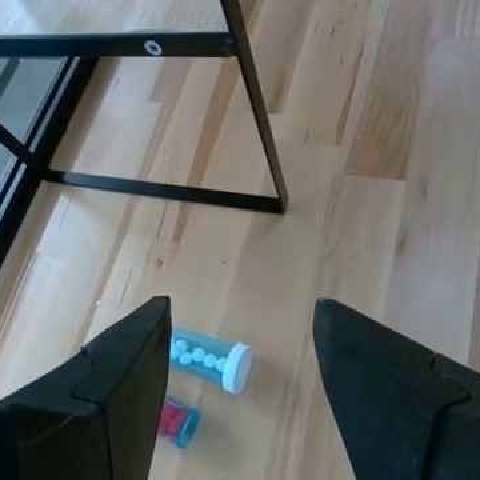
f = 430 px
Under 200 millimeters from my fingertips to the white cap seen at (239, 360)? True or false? True
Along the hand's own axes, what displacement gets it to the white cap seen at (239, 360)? Right: 4 millimeters, down: 79 millimeters, forward: 95 millimeters
